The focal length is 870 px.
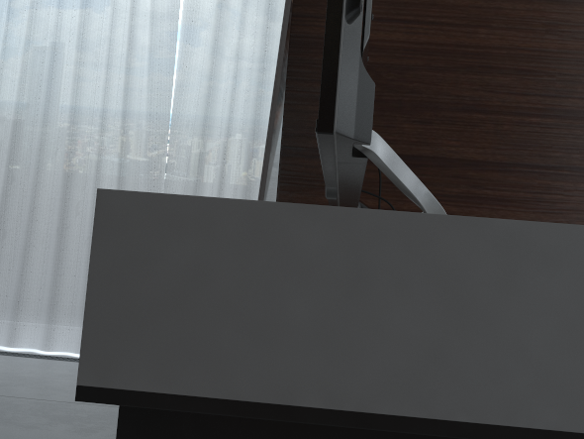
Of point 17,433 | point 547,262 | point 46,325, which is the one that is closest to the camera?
point 547,262

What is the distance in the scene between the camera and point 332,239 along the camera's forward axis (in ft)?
2.71

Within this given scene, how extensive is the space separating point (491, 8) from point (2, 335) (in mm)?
2754

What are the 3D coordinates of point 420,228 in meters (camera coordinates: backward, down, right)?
(-0.82, 0.01, 0.12)

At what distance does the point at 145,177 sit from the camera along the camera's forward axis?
13.1 feet

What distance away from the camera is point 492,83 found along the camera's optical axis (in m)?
2.25

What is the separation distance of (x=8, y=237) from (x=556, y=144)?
2679 millimetres

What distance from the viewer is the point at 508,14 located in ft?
7.42

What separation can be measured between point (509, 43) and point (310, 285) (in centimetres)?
162

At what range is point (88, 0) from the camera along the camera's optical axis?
13.2 feet

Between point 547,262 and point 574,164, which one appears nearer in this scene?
point 547,262

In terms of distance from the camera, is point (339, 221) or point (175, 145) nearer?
point (339, 221)

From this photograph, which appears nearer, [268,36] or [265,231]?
[265,231]

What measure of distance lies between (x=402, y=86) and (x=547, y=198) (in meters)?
0.47

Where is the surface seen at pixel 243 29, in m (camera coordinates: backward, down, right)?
(-4.02, -0.88, -0.22)

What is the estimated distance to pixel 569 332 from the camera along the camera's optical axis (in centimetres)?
81

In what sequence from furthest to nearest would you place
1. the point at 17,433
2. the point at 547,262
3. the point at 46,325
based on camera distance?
the point at 46,325 → the point at 17,433 → the point at 547,262

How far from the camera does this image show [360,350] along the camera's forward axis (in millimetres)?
816

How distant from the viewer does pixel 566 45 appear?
2.25 meters

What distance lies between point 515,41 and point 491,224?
5.13 ft

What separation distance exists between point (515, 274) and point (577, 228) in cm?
7

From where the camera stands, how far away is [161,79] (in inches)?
159

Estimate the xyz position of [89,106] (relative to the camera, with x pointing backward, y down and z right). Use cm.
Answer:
(-406, -53, -95)
